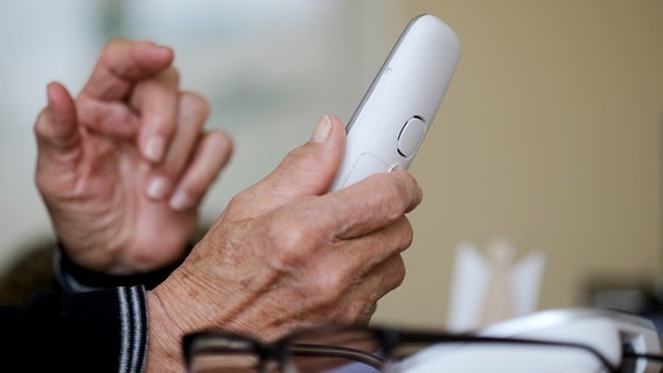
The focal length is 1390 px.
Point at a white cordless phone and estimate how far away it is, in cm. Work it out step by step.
Location: (399, 103)
Edges: (336, 189), (444, 23)
Size in pixels = √((444 − 336)² + (189 − 23)²) = 198 px
Actual size ≈ 10.5 cm
Distance = focal length × actual size ÷ size in pixels = 1390 × 10.5 ÷ 198 = 73.7 cm
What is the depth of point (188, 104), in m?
1.030
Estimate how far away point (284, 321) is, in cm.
69.8
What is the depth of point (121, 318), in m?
0.713
